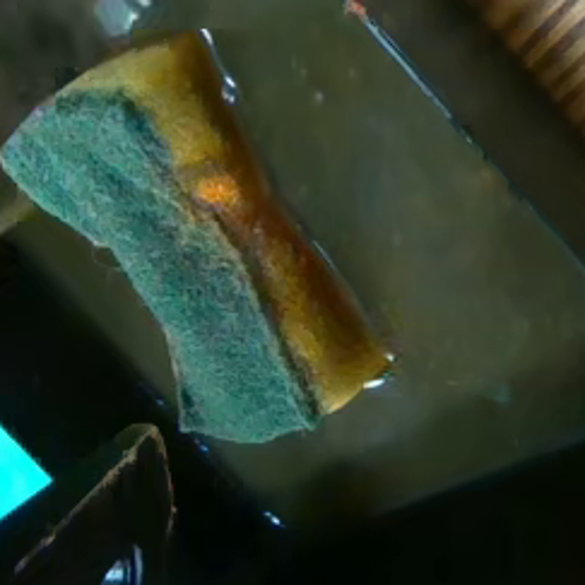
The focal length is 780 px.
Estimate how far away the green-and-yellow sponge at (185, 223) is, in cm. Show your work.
Real span ≈ 9.2 cm
Edge pixels: (83, 75), (321, 420)
Span in the image = √((321 - 83)² + (420 - 75)²) = 419 px
Distance = focal length · real span / span in the image = 780 · 9.2 / 419 = 17.1 cm
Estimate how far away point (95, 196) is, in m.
0.171
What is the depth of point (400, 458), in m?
0.214
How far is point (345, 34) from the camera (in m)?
0.159
